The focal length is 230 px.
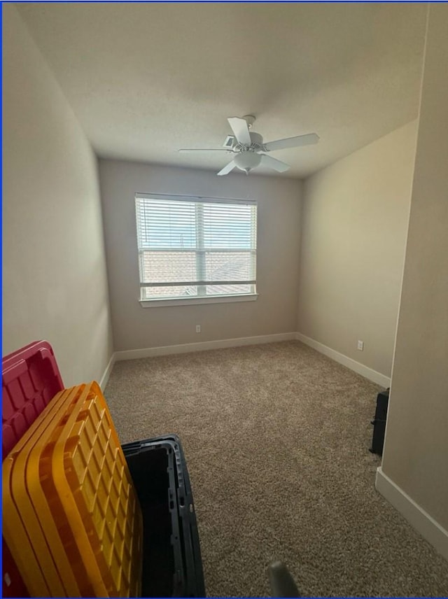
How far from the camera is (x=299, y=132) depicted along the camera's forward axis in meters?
2.30

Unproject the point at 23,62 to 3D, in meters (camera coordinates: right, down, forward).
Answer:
(-1.04, -1.23, 1.20)

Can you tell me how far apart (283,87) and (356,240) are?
1849 millimetres

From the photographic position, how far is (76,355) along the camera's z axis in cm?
182

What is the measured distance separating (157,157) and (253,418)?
10.2ft

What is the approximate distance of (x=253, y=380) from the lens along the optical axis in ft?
8.86

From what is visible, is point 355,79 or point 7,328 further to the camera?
point 355,79

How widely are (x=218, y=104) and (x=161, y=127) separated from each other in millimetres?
626

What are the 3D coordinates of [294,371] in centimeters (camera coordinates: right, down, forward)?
(87, 90, 288)

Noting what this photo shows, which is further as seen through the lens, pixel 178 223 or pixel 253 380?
pixel 178 223

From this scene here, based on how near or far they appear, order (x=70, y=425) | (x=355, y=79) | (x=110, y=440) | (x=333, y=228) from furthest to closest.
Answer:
(x=333, y=228) > (x=355, y=79) > (x=110, y=440) > (x=70, y=425)

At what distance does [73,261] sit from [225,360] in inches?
84.9

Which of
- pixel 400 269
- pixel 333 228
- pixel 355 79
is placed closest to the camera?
pixel 355 79

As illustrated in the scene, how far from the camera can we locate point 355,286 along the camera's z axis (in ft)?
9.51

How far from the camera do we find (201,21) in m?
1.21

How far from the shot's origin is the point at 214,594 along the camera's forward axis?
3.15ft

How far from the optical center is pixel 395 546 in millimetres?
1126

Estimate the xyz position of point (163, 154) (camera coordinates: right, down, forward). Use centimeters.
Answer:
(-72, -173, 277)

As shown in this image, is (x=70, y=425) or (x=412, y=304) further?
(x=412, y=304)

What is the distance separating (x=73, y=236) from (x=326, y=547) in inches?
100

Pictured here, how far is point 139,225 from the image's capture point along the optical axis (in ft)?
10.4

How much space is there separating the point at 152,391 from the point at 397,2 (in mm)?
3198

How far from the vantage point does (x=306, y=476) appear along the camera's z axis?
4.89 feet
